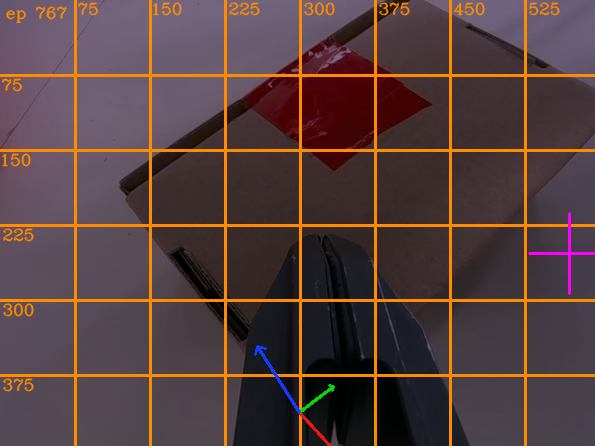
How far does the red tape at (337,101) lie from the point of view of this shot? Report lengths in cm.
13.2
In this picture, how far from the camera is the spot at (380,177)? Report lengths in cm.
11.6
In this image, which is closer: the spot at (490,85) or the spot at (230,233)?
spot at (230,233)
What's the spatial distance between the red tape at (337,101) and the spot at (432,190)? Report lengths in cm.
4.8
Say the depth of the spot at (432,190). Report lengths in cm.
11.2
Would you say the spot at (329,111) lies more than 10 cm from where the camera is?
yes
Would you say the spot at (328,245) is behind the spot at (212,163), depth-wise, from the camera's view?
no
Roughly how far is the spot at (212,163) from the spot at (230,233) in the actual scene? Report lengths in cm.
2.8
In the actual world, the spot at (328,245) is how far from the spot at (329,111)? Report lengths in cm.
6.1
